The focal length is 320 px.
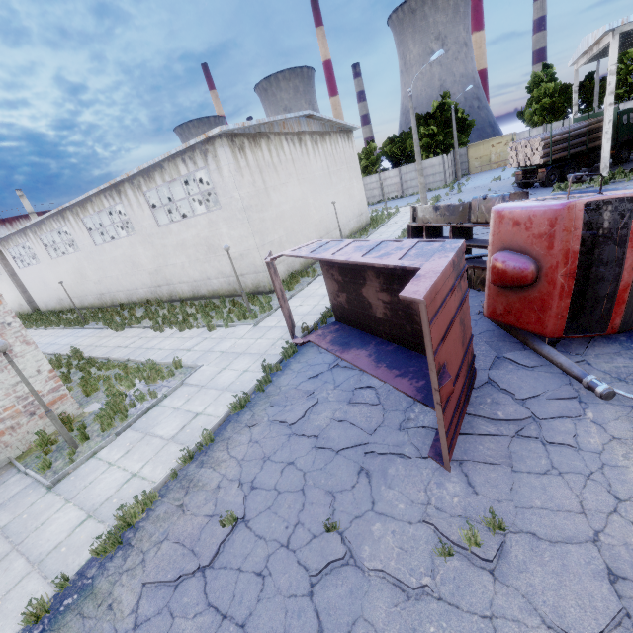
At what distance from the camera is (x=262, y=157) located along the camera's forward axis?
1702 cm

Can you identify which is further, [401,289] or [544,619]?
[401,289]

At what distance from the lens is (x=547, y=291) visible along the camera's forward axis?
6551 mm

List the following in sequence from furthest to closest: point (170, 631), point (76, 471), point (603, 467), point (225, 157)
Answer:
point (225, 157)
point (76, 471)
point (603, 467)
point (170, 631)

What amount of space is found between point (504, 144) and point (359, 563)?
5246 centimetres

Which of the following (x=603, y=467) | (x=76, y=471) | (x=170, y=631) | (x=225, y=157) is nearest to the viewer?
(x=170, y=631)

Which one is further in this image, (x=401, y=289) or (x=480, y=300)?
(x=480, y=300)

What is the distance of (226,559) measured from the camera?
4.89 meters

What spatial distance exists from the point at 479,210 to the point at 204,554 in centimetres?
1140

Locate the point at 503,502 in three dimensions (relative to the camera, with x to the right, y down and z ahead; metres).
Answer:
(2.68, 2.66, 4.52)

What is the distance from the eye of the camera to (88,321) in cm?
2283

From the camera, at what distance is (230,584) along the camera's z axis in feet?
15.0

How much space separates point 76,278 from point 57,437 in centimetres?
2322

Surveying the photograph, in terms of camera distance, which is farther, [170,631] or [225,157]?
[225,157]

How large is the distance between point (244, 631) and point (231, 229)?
51.6ft

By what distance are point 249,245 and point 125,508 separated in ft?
42.8

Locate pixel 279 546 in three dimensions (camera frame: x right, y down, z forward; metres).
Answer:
(-0.57, 3.53, 4.86)

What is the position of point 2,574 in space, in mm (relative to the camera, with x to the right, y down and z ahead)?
(-5697, 4674, 5742)

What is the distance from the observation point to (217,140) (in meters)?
14.6

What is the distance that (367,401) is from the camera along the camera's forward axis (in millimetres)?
7285

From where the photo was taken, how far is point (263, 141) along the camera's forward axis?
56.2 feet

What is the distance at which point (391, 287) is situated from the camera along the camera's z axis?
8117mm

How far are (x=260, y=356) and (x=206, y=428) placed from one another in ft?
11.0
